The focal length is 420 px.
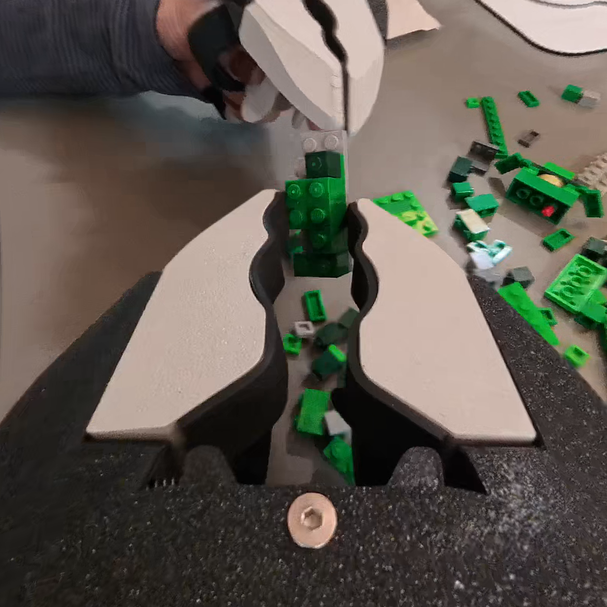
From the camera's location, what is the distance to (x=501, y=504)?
0.059 m

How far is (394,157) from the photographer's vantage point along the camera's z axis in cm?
25.0

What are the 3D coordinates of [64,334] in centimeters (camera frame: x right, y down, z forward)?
(-10.7, 1.1, 19.5)

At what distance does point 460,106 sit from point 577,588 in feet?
0.976

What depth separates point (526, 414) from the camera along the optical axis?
6.8cm

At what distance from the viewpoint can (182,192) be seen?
23.8 cm

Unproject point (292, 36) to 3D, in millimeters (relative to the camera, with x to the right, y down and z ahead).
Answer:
(-4, -93, 130)

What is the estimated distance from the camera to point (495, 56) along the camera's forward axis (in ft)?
1.018

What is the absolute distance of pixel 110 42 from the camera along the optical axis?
0.224 m

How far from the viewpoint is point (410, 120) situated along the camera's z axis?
270 mm

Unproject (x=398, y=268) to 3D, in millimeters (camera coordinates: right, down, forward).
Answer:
(22, -9, 95)

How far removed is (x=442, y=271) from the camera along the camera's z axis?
0.308 ft

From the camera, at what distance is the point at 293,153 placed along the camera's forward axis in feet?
0.833

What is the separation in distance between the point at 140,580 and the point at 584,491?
5.6 centimetres

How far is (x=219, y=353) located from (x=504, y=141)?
26.1 centimetres
